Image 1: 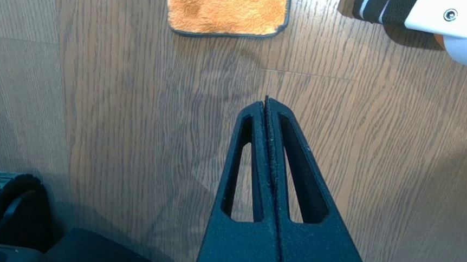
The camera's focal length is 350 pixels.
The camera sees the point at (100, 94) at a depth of 44.6 cm.
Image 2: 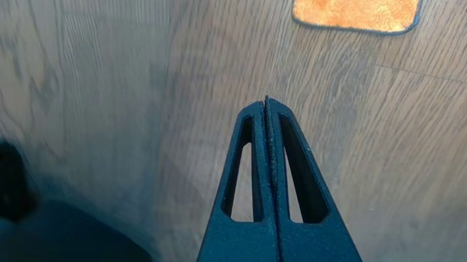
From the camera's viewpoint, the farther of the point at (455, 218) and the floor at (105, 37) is the point at (455, 218).
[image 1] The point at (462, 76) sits 40.4 cm from the camera.
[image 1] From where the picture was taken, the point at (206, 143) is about 46.0 cm away.
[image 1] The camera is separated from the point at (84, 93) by 44.6 cm.
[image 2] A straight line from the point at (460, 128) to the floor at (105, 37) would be 45.3 cm long.
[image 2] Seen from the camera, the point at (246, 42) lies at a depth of 40.6 cm.
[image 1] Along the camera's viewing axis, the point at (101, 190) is 50.2 cm out.
